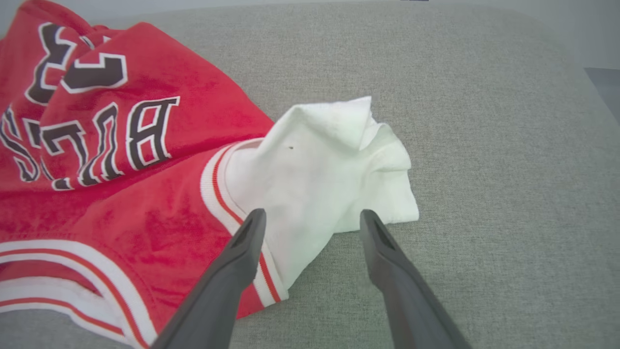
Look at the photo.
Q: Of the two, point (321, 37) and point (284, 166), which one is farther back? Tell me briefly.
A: Between point (321, 37) and point (284, 166), the one lying at greater depth is point (321, 37).
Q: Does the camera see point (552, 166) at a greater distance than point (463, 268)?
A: Yes
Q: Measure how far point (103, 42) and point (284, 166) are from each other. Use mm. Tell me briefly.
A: distance from point (103, 42) to point (284, 166) is roughly 177 mm
